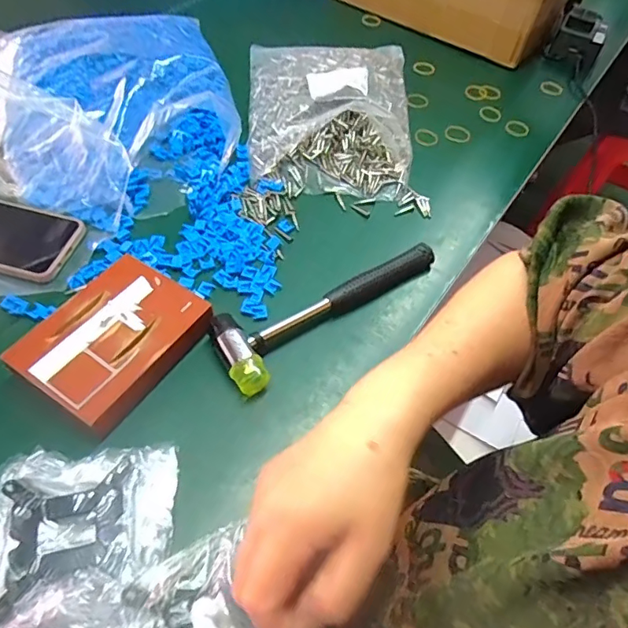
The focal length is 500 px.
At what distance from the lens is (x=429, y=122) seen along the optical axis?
0.699m

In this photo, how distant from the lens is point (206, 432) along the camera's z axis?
0.404 meters

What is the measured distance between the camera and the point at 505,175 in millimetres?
642

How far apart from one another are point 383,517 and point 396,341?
8.91 inches

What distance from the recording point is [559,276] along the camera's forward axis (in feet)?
1.140

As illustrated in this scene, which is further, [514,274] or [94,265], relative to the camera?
[94,265]

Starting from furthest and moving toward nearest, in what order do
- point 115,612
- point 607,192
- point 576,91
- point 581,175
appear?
point 607,192 > point 581,175 > point 576,91 > point 115,612

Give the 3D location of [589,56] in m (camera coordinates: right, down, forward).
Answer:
(0.427, -0.399, 0.777)

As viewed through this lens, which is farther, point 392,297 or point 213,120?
point 213,120

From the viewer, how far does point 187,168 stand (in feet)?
1.900

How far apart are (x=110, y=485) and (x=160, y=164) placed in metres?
0.373

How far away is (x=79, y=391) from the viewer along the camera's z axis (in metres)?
0.387

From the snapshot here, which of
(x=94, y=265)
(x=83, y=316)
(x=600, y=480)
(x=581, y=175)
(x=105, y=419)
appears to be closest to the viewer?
(x=600, y=480)

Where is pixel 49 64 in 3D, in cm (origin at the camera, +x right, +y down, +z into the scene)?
(-31.6, -29.8, 60.1)

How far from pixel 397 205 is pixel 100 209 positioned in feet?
1.065

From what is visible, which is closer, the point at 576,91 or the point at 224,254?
the point at 224,254

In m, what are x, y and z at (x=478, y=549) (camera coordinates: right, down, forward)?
(0.086, 0.124, 0.264)

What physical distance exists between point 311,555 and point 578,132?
1369mm

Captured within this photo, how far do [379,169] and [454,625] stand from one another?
48.3 centimetres

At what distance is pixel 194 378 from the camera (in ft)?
1.406

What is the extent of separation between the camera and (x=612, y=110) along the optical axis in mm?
1196

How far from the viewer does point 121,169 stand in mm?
527

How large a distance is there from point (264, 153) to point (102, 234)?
21.2 centimetres
